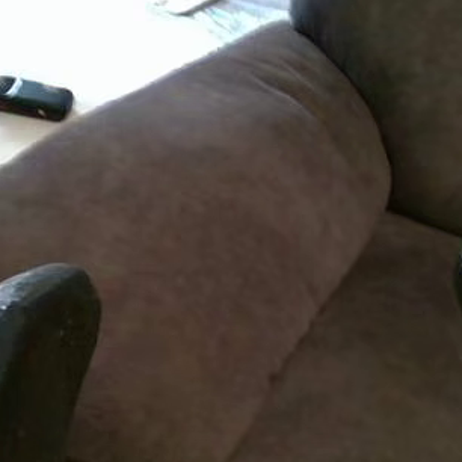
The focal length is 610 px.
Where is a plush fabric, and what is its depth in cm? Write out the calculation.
Position in the image: (216, 200)
Edges: (64, 130), (294, 347)
Size in pixels = sqrt((294 - 64)^2 + (347 - 130)^2) = 316 px
Physical size ≈ 25.6 cm
Distance = focal length * physical size / size in pixels = 610 * 25.6 / 316 = 49.4 cm
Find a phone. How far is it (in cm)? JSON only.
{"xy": [21, 97], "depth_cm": 90.1}
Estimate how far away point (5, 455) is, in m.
0.063
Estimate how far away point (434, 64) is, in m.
0.675
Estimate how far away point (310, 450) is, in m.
0.470
